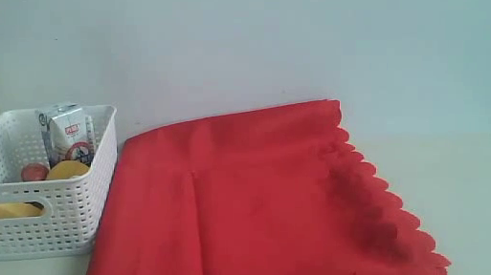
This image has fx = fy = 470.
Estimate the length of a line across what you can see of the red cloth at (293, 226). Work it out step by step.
True span ≈ 31.0 cm
Edges: (96, 241), (415, 218)
Span in the image = √((415 − 96)² + (241 − 218)²) = 320 px
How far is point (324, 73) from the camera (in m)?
0.646
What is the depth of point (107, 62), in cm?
64.5
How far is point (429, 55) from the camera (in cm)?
63.1
